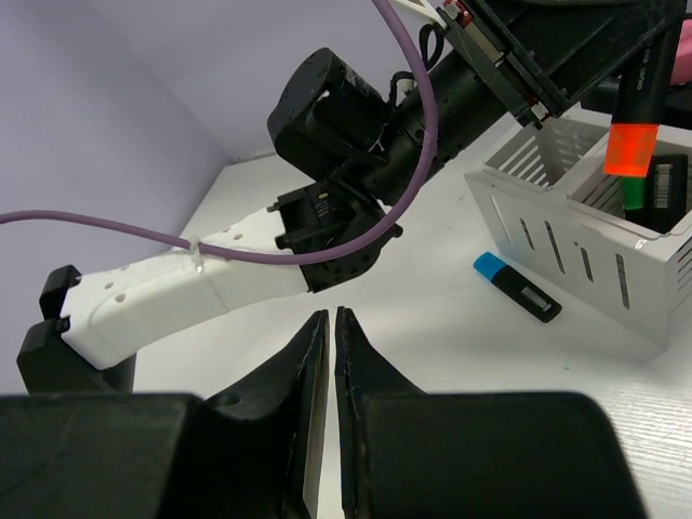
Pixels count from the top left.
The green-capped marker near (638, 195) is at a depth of 0.322 m.
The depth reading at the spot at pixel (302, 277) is 0.324 m.
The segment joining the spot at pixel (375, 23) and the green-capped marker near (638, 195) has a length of 0.493 m.
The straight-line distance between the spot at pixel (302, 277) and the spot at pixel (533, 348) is 0.233 m.
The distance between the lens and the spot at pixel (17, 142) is 0.717 m.
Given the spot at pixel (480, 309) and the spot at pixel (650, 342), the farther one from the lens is the spot at pixel (480, 309).
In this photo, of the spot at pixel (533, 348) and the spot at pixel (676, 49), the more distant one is the spot at pixel (533, 348).
